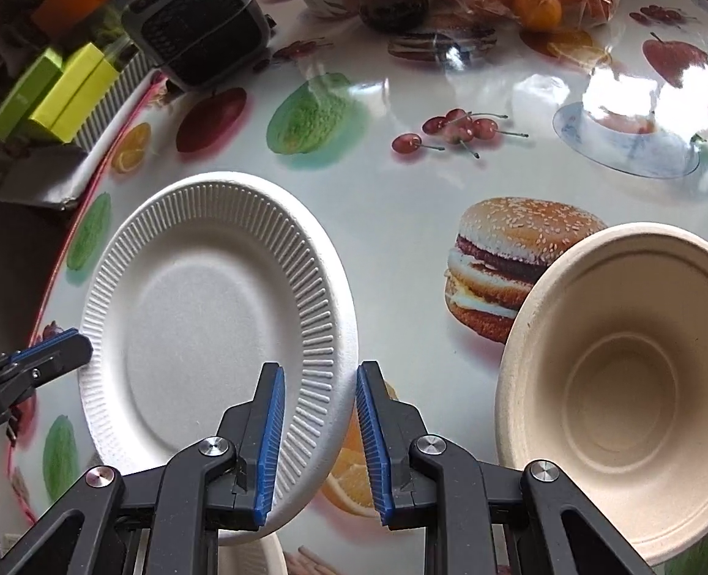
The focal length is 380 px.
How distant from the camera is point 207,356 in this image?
0.509 ft

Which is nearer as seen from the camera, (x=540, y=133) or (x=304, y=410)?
(x=304, y=410)

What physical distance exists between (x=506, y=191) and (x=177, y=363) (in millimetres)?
194

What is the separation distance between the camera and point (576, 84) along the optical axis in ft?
0.666

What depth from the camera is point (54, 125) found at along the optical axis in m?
0.376

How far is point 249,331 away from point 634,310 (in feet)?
0.563

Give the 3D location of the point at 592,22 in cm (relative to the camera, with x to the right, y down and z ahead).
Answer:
(20.5, -21.2, 20.5)

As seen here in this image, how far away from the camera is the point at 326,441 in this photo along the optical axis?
0.393 ft

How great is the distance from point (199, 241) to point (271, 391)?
0.098m

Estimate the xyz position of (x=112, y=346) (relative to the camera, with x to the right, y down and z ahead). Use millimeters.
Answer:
(-133, 34, 176)

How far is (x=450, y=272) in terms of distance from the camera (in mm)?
192

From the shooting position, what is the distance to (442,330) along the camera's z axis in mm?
183

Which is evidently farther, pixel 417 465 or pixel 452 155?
pixel 452 155

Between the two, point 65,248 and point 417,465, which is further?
point 65,248

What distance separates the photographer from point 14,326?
78.6cm

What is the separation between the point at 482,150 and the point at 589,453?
0.177m

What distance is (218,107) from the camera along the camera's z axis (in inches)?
12.44

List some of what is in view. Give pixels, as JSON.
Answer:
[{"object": "big tan bowl", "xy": [635, 393]}]
